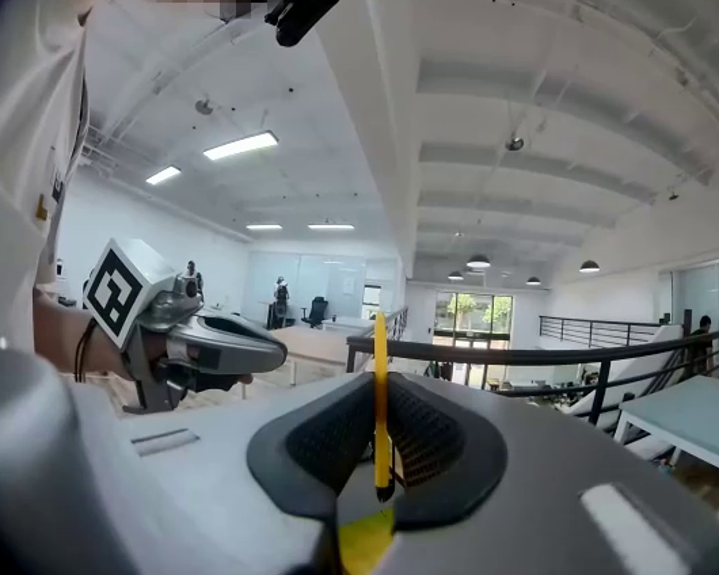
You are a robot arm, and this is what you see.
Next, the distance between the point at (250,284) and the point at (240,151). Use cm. It comes to 491.8 cm.
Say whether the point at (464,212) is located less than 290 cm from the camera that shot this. no
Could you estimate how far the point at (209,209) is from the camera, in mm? 5051 mm, roughly.
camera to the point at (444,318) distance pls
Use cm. Maybe 588.4 cm.
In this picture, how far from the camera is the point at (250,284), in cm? 629.3 cm or so.
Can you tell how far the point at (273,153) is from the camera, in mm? It's 3334 mm away.
